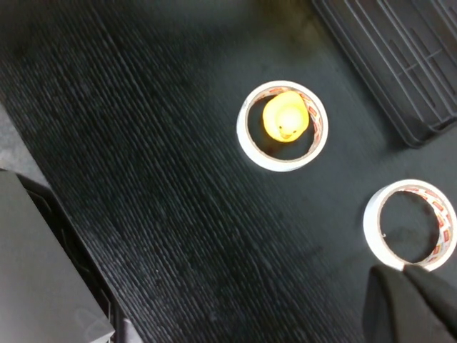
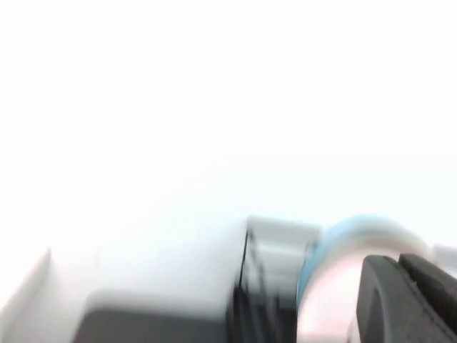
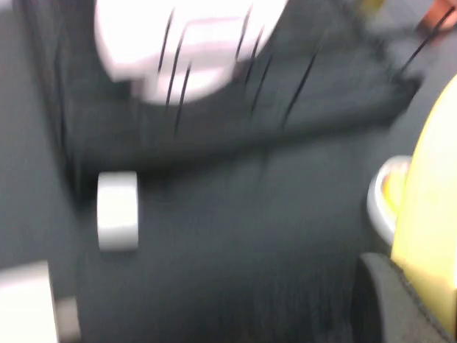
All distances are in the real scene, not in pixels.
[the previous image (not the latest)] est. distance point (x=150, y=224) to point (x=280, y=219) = 0.18 metres
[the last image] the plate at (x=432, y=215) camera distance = 0.12 metres
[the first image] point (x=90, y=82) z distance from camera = 0.45 metres
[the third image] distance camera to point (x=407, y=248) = 0.12 metres
